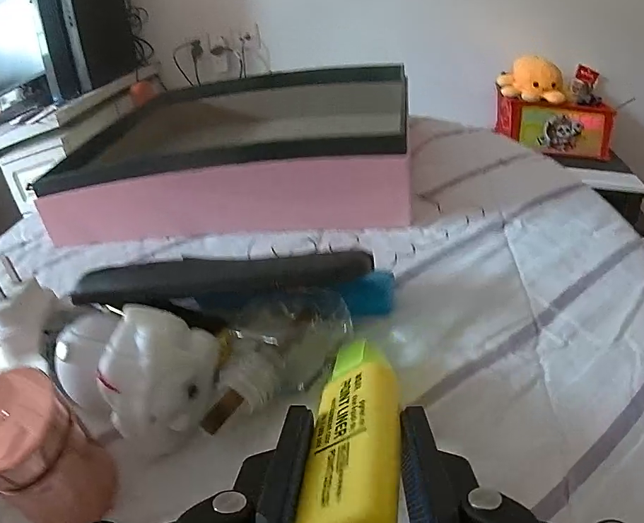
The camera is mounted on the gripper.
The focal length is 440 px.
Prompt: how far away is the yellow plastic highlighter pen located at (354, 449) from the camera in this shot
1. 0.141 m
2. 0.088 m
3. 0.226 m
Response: 2. 0.088 m

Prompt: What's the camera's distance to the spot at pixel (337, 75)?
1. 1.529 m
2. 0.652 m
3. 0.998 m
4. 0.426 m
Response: 4. 0.426 m

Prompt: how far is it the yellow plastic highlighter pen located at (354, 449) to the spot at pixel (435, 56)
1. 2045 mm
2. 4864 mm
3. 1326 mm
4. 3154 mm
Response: 3. 1326 mm

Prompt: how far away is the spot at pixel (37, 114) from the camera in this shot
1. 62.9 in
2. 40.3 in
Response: 2. 40.3 in

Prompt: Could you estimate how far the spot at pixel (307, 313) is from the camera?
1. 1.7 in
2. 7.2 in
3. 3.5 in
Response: 2. 7.2 in

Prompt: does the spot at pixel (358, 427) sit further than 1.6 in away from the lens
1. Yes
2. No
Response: 1. Yes

